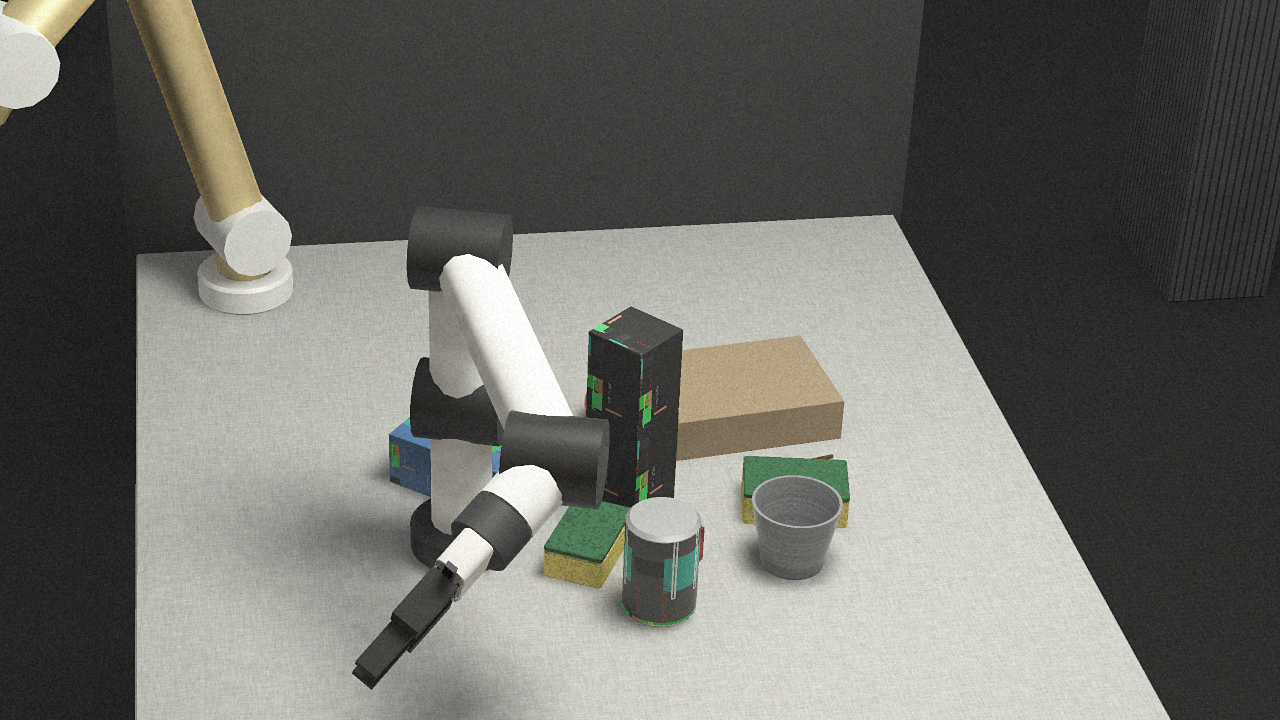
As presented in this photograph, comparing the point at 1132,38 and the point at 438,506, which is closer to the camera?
the point at 438,506

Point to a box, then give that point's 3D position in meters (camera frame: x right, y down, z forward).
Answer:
[636,402], at (-0.004, 0.043, 2.411)

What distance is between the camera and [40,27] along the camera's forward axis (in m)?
2.481

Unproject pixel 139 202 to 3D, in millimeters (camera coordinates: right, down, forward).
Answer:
(-607, -191, 2898)

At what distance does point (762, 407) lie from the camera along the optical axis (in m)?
2.601

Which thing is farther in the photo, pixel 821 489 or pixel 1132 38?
pixel 1132 38

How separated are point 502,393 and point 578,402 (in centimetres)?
55.0

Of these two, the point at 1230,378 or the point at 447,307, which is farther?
the point at 1230,378

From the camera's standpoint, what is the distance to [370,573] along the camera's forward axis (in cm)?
240.5

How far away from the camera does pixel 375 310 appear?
284.2 cm

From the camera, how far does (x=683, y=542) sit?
2296mm

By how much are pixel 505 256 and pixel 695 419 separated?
0.401 m

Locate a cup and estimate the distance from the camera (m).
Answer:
(795,524), 2.465 m

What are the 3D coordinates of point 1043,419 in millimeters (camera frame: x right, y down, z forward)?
(643, 95, 3806)

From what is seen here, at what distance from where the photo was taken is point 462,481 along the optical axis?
7.777 ft

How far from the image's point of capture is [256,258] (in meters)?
2.793

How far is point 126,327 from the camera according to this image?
3939mm

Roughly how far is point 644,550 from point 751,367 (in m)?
0.426

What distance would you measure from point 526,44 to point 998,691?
1.033 meters
